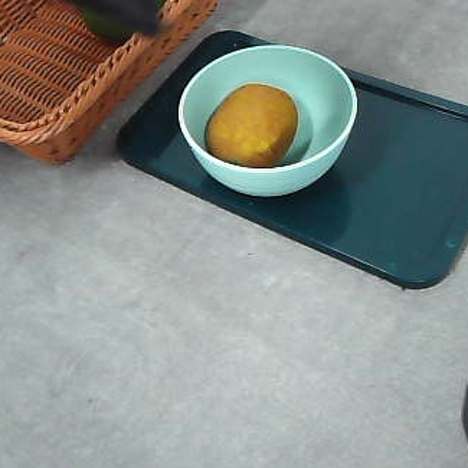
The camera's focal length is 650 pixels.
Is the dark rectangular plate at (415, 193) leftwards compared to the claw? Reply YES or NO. NO
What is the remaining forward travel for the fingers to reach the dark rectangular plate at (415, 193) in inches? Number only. 13.0
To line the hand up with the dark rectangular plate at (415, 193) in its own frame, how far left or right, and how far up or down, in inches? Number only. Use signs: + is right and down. (5.2, 2.2)
